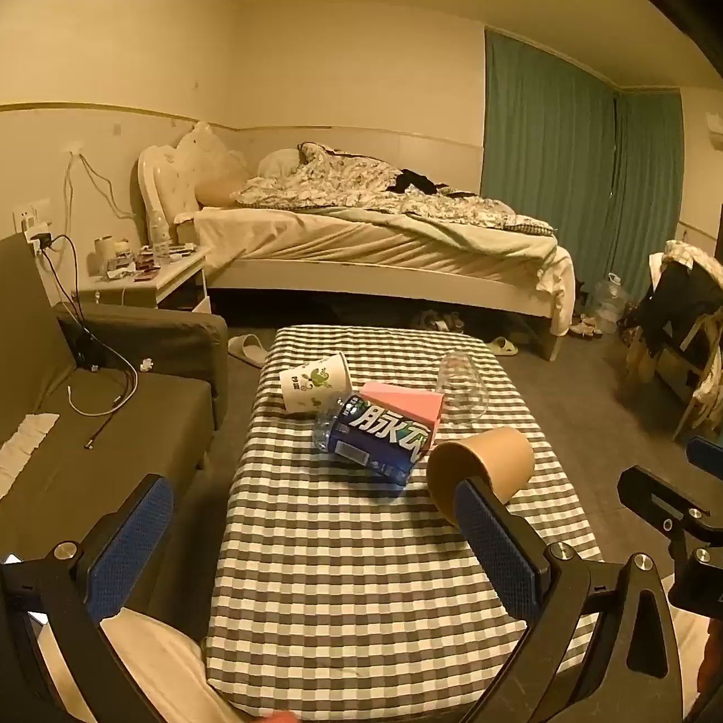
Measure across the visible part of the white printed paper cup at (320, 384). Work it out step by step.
True size ≈ 8.1 cm
Edge pixels: (283, 397), (349, 375)
Apparent size = √((349 − 283)² + (397 − 375)²) = 70 px
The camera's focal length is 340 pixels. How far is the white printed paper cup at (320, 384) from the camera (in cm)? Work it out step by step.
Depth = focal length × true size ÷ apparent size = 340 × 8.1 ÷ 70 = 39.3 cm
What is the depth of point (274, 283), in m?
1.50
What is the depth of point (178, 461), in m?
0.67
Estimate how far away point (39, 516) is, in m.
0.46
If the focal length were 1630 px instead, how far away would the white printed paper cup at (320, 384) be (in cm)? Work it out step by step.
Depth = focal length × true size ÷ apparent size = 1630 × 8.1 ÷ 70 = 188.6 cm
